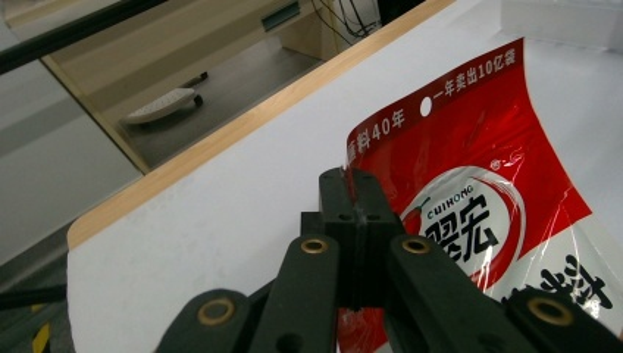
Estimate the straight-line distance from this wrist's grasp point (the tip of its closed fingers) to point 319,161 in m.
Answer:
0.244

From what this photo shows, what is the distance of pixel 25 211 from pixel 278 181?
4.178 ft

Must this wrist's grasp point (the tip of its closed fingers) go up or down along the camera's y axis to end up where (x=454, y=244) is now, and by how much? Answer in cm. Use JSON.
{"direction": "down", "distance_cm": 2.1}

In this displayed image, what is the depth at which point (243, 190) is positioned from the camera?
1.161 feet

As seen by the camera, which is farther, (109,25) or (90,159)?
(90,159)

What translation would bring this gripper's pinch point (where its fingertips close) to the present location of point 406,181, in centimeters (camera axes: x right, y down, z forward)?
(2.8, -0.5, 1.5)

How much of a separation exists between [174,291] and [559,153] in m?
0.367

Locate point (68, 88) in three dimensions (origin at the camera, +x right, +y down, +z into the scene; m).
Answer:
(-0.825, -0.297, 1.069)

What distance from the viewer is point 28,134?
3.463ft

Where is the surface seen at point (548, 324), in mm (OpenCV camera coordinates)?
(38, 24, 51)

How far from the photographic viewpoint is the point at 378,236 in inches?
3.11

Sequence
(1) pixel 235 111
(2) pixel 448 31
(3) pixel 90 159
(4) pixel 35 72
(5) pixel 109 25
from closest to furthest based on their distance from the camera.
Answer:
(2) pixel 448 31
(5) pixel 109 25
(4) pixel 35 72
(3) pixel 90 159
(1) pixel 235 111

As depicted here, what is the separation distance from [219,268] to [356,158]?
8.58 inches

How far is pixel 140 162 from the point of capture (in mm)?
1359

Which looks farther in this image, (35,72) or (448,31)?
(35,72)

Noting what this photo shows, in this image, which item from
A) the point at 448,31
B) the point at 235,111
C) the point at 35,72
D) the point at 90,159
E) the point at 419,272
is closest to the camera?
the point at 419,272

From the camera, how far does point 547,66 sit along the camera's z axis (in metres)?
0.373

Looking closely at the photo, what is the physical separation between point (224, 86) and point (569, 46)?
1792 mm

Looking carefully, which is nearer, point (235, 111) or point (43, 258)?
point (43, 258)

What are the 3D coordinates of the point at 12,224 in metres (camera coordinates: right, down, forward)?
(-1.067, 0.169, 1.128)

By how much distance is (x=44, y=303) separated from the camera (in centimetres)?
102.2

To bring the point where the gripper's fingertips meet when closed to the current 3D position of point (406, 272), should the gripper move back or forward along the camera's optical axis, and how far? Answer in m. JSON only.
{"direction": "back", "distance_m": 0.052}

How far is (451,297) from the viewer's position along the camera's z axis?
0.180ft

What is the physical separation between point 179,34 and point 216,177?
1092mm

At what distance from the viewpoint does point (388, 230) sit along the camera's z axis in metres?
0.079

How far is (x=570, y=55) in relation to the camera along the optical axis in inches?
14.83

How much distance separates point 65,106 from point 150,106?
2.010ft
